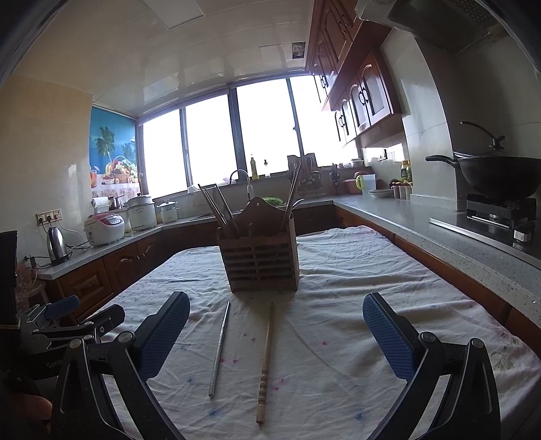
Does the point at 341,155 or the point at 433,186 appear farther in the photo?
the point at 341,155

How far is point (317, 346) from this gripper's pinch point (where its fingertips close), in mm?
158

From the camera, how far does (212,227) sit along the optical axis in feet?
5.119

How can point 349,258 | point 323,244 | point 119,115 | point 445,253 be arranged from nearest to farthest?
1. point 445,253
2. point 349,258
3. point 323,244
4. point 119,115

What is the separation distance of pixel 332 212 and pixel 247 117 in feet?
4.836

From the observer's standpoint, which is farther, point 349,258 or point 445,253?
point 349,258

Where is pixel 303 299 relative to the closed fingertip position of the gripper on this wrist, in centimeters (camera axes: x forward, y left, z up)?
(22.7, -5.0, -8.3)

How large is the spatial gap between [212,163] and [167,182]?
2.082 feet

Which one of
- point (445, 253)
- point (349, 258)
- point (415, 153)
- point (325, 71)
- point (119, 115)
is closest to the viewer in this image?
point (445, 253)

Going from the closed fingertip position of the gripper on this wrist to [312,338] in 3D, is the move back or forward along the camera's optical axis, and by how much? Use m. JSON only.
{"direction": "forward", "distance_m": 0.118}

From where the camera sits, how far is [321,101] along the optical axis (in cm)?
173.7

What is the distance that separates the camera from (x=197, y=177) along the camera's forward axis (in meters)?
2.233

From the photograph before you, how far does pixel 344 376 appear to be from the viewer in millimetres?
172

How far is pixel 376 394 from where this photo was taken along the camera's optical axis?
13.7 centimetres

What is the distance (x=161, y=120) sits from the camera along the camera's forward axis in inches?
81.97

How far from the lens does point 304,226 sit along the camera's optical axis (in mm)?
1510

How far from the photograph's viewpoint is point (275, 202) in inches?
63.94

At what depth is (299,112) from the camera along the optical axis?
2.013 m

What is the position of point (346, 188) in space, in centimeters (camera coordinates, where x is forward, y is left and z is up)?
(179.9, -65.5, 40.0)

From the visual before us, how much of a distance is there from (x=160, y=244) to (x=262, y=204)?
4.761 ft

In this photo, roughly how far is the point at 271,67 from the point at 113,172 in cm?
205.1

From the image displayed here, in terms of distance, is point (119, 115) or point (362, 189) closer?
point (362, 189)

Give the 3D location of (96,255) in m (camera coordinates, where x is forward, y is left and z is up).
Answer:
(0.862, 1.023, -0.133)

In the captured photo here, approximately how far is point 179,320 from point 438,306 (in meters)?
0.327

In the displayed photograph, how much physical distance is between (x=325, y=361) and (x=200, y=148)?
2.433 meters

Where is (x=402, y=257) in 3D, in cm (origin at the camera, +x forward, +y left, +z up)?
(43.0, -30.6, -6.0)

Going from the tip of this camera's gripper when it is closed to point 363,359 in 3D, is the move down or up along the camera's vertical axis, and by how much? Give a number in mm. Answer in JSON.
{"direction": "down", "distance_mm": 108}
